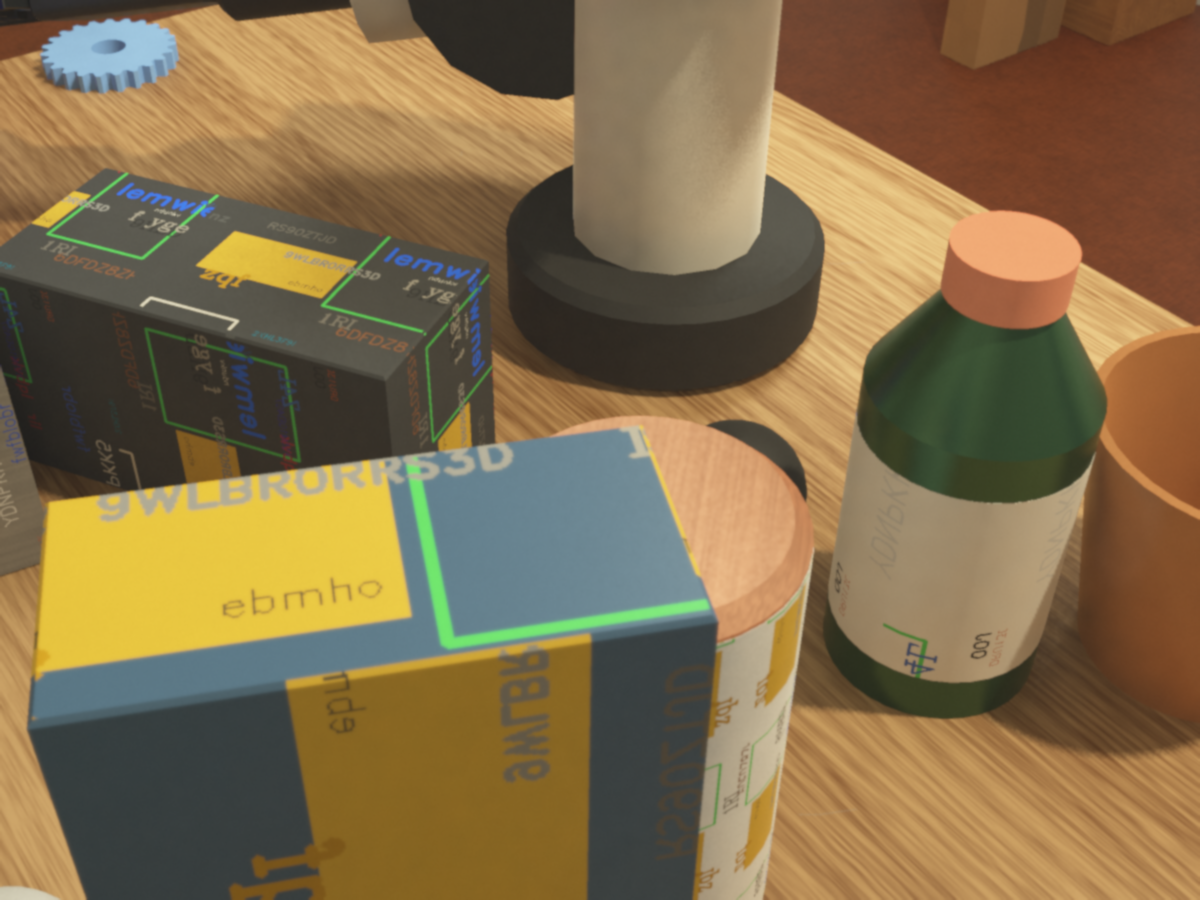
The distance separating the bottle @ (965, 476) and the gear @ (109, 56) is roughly 0.49 m.
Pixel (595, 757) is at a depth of 0.22 m.
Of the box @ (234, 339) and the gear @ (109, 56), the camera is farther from the gear.
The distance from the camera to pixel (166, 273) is 0.44 m.
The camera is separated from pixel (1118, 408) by 0.42 m.
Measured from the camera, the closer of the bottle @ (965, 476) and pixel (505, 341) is the bottle @ (965, 476).
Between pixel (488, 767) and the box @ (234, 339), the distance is 0.23 m.
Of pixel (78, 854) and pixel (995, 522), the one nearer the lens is pixel (78, 854).
